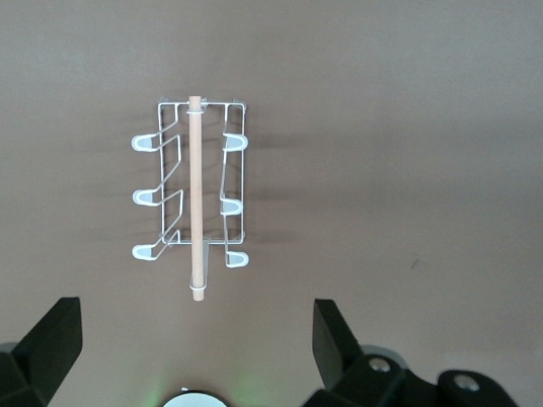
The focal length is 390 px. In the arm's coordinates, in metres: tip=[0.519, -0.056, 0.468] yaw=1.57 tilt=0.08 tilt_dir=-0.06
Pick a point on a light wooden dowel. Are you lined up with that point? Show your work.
Light wooden dowel: at (195, 99)
Going straight down, the gripper lands at: (217, 162)
Offset right in the image ~ -0.019 m
Offset up in the image ~ 0.097 m
Image right, in the arm's axes = (cos(yaw), sin(yaw)) = (cos(1.57), sin(1.57)) = (0.001, 1.000)
Image up, in the arm's axes = (-sin(yaw), cos(yaw)) = (-1.000, 0.001)
Move = offset right * image right + offset up * image up = -0.019 * (0.001, 1.000) + 0.097 * (-1.000, 0.001) = (-0.097, -0.019) m
Target = tip + move = (0.519, -0.056) + (-0.097, -0.019) = (0.422, -0.075) m
Length of the move = sqrt((-0.097)**2 + (-0.019)**2) = 0.099 m
Lined up (within 0.02 m)? 0.099 >= 0.02, so no
